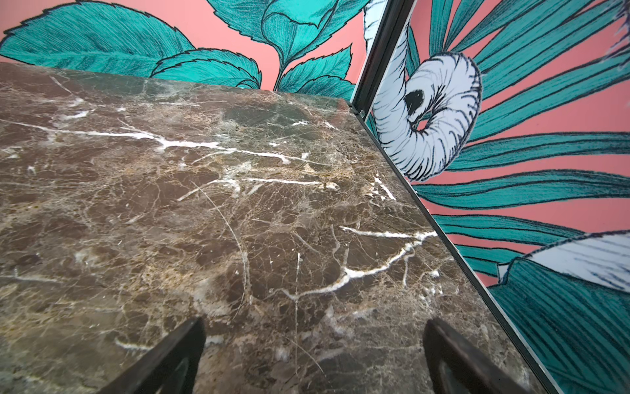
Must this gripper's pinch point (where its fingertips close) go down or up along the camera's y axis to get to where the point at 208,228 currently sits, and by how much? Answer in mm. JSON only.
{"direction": "up", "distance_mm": 31}

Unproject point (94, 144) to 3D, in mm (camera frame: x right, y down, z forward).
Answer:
(-219, -56, 220)

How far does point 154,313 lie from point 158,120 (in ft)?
0.713

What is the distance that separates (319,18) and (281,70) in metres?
0.097

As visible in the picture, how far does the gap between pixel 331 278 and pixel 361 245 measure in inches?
1.91

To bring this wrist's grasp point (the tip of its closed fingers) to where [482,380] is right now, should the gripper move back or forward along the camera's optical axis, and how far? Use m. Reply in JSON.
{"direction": "back", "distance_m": 0.033}

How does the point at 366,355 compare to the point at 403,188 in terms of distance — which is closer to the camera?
the point at 366,355

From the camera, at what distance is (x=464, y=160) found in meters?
0.297

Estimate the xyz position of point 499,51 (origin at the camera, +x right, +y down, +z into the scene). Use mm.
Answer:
(214, -163, 252)

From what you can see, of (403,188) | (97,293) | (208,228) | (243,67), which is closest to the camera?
(97,293)

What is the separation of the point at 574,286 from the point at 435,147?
0.681ft

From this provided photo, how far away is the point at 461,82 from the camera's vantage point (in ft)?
0.966

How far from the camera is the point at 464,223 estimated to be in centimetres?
30.1

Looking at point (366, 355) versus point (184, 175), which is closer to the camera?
point (366, 355)

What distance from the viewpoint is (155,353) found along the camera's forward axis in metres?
0.070

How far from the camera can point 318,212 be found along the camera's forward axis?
233 mm

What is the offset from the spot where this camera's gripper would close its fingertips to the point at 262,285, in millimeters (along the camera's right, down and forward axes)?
(-38, 9, 78)

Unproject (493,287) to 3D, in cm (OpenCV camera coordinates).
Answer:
(22.4, 9.7, 27.2)

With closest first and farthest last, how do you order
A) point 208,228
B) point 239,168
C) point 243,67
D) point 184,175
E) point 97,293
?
point 97,293, point 208,228, point 184,175, point 239,168, point 243,67

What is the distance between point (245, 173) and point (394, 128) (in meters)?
0.302

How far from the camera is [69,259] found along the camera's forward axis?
0.153 m

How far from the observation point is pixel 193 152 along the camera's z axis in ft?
0.805

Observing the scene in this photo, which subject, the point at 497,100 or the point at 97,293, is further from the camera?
the point at 497,100

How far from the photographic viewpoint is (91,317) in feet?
0.447

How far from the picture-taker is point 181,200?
20.3cm

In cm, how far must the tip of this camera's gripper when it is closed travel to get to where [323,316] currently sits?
8.1

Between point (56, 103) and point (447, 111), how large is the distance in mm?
481
